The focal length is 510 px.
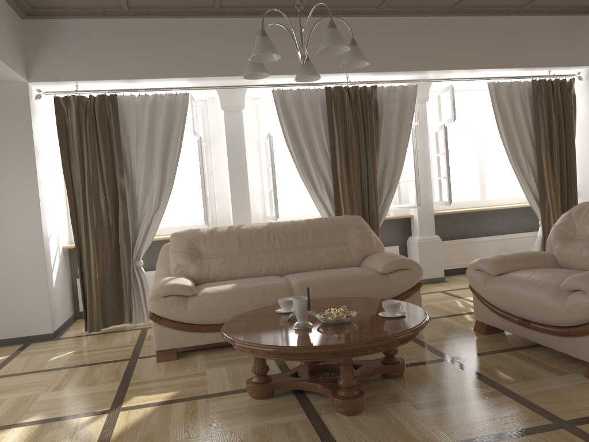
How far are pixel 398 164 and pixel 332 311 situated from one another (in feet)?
9.97

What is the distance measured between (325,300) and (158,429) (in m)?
1.34

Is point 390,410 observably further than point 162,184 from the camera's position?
No

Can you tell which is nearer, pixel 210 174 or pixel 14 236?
pixel 14 236

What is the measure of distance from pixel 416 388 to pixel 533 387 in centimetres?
60

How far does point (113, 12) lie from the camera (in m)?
4.56

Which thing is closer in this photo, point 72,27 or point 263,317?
point 263,317

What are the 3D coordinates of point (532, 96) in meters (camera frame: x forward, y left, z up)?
(5.73, -2.67, 1.39)

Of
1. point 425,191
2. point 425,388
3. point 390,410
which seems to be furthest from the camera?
point 425,191

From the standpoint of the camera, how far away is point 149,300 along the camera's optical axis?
3.59 meters

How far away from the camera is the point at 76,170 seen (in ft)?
15.4

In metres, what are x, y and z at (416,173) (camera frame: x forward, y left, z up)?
(5.65, -1.35, 0.53)

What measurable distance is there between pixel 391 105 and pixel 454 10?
1.12m

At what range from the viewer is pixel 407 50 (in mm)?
5224

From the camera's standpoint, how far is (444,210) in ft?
21.2

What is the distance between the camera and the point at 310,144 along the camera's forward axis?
5.26 metres

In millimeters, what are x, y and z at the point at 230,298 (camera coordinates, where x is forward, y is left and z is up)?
(3699, 465, -565)

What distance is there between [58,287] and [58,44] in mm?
2255

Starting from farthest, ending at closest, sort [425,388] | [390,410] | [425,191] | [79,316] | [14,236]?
[425,191]
[79,316]
[14,236]
[425,388]
[390,410]

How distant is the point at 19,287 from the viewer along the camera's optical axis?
178 inches

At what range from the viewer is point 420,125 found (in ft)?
19.2

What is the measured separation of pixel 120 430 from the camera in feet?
8.28

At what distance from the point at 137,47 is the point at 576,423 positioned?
439cm
